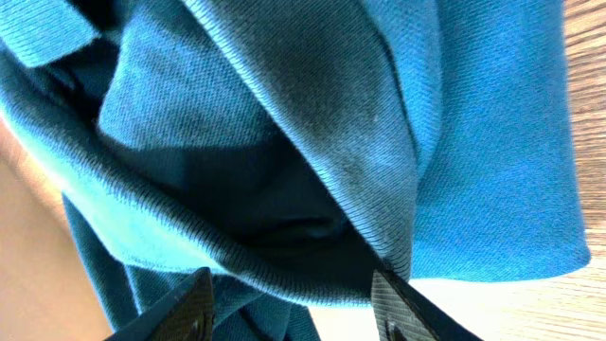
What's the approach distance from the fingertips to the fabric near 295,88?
~0.011 m

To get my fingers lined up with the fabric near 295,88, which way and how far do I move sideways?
0.001 m to the left

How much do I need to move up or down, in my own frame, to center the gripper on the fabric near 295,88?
0.057 m up

